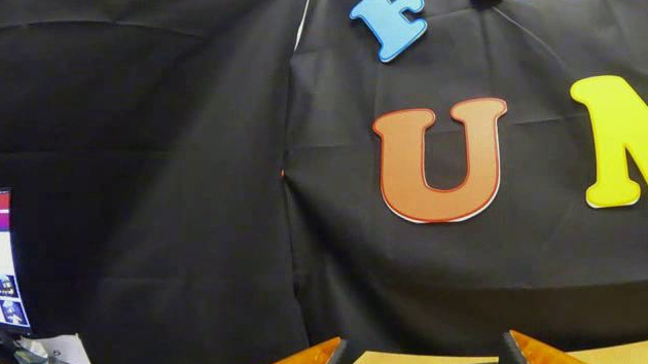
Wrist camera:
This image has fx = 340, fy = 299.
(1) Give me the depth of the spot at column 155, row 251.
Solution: That's 0.659 m.
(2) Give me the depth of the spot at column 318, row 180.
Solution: That's 0.774 m.
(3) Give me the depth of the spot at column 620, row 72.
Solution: That's 0.369 m.
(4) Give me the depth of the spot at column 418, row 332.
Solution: That's 0.602 m.
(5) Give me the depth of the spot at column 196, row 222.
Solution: That's 0.722 m.
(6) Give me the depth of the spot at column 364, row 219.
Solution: That's 0.685 m.
